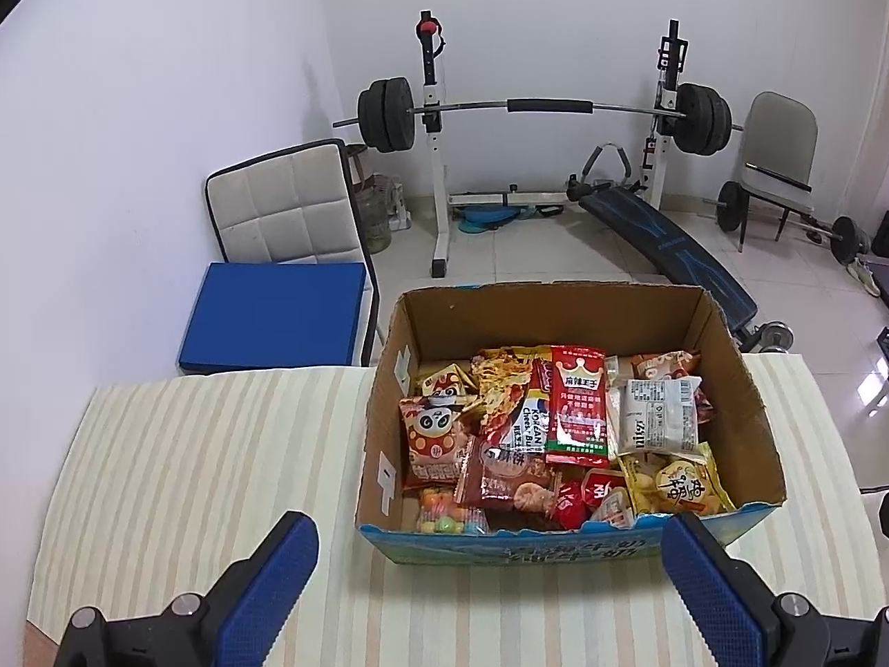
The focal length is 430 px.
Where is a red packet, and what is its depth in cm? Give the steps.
Location: (578, 416)
Opposite edges: (549, 406), (606, 406)
Size in pixels = 606 - 549 = 57 px
Physical size ≈ 5.5 cm
Depth = focal length · physical size / size in pixels = 430 · 5.5 / 57 = 41.5 cm
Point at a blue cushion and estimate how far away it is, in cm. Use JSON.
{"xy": [278, 326], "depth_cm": 84.2}
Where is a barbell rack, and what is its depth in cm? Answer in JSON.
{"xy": [540, 107], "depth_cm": 132.9}
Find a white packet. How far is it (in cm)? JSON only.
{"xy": [657, 416], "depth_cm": 36.2}
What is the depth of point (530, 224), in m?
1.927
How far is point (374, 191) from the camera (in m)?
1.691
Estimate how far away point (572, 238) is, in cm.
184.2
